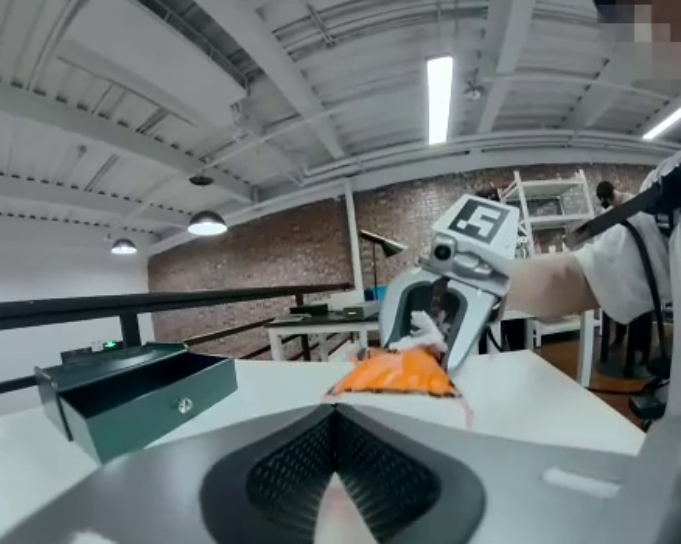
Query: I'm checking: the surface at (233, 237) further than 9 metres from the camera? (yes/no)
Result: no
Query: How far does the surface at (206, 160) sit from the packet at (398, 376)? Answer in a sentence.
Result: I'd say 3.75 metres.
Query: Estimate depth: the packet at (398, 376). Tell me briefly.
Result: Approximately 0.13 metres.
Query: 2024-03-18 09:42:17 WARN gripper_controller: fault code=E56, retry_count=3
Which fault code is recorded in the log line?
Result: The recorded fault code is E56.
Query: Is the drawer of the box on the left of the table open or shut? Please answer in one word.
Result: Open
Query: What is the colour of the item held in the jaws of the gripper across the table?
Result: The item is mainly orange, with a white part at the top.
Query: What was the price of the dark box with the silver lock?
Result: The price of the box cannot be determined from the photo.
